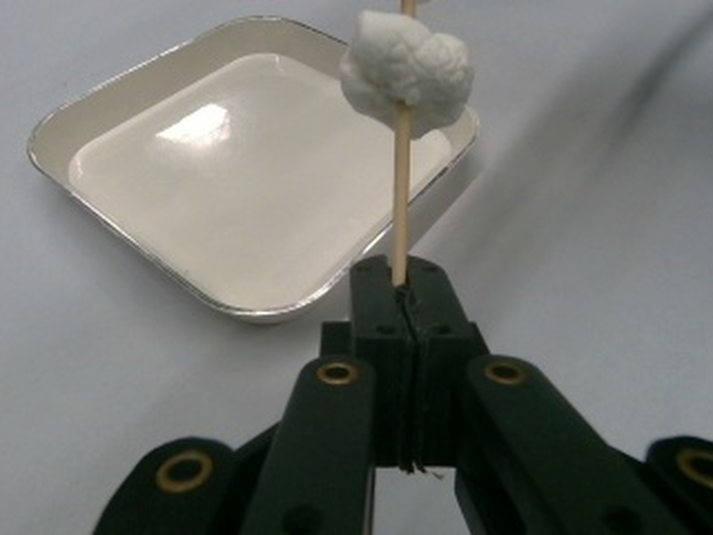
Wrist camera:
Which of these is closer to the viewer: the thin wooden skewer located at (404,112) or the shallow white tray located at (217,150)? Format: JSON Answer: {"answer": "thin wooden skewer"}
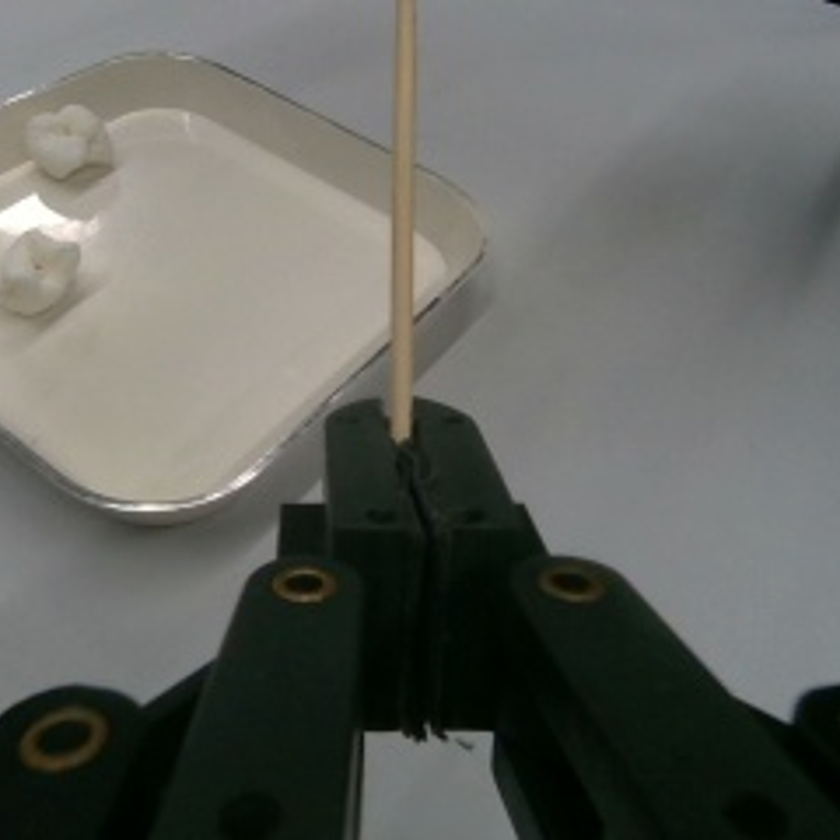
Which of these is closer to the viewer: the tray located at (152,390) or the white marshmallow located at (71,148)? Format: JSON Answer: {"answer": "tray"}
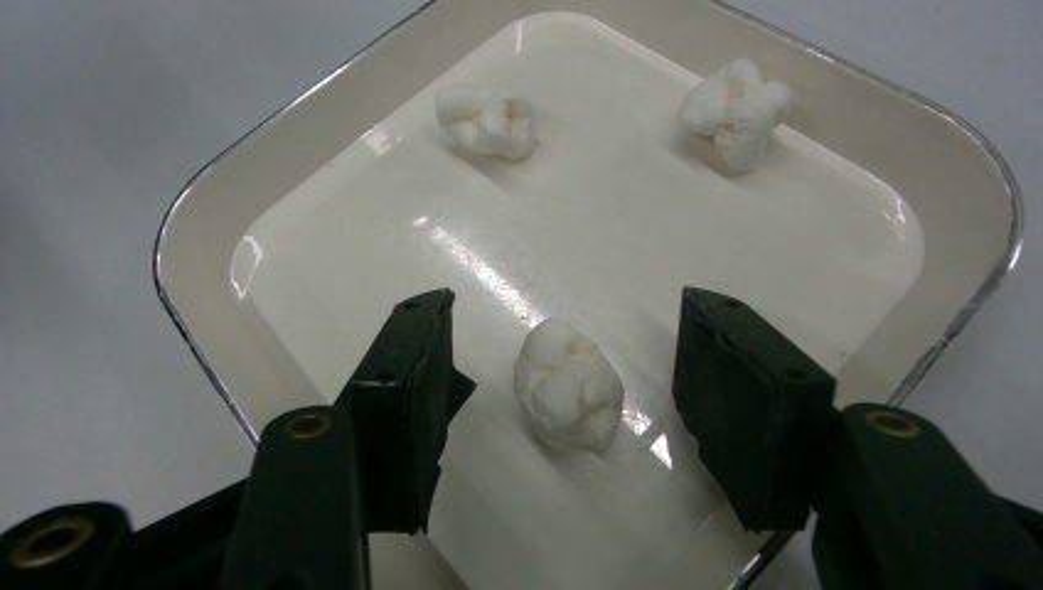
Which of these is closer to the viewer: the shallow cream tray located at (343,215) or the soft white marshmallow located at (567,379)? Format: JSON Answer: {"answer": "soft white marshmallow"}
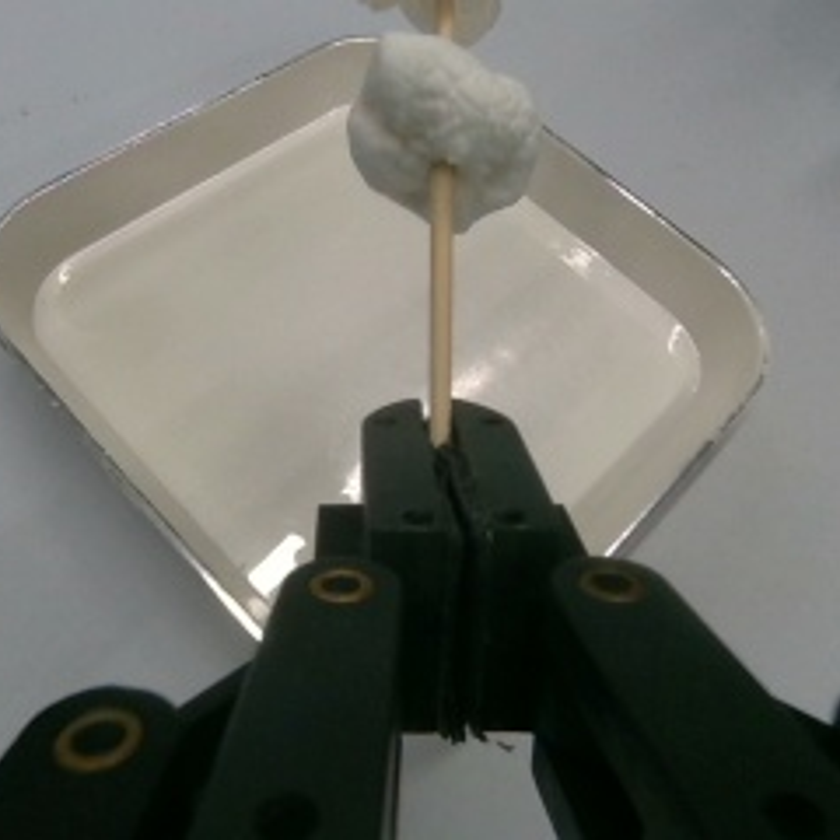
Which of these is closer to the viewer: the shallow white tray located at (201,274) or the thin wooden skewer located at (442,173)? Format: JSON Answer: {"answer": "thin wooden skewer"}
